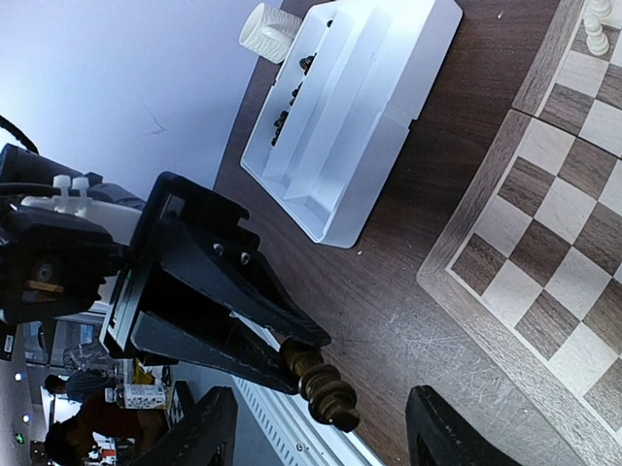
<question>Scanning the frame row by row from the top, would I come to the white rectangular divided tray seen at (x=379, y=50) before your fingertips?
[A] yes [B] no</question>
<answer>A</answer>
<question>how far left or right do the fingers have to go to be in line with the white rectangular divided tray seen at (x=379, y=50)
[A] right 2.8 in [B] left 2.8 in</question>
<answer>A</answer>
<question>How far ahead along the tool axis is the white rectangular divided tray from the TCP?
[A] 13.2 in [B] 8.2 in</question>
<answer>A</answer>
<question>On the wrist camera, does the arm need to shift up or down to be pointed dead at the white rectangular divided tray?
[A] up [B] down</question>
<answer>A</answer>
